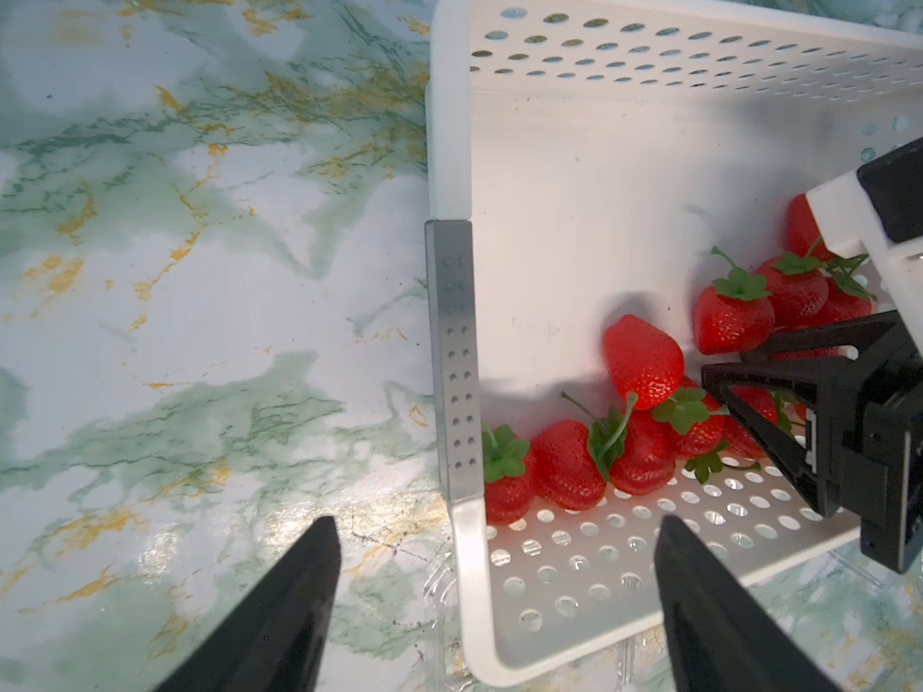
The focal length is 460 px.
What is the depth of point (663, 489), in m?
0.241
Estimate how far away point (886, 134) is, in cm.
27.3
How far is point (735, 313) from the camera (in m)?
0.247
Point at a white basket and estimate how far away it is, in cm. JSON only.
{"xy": [640, 123], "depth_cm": 24.4}
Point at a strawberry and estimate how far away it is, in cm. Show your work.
Pixel: (640, 354)
Edge pixels: (615, 386), (666, 334)
Size in pixels = √((666 − 615)² + (386 − 334)²) = 73 px
Real size ≈ 3.6 cm
Distance from the camera = focal length × real size / size in pixels = 460 × 3.6 / 73 = 22.7 cm
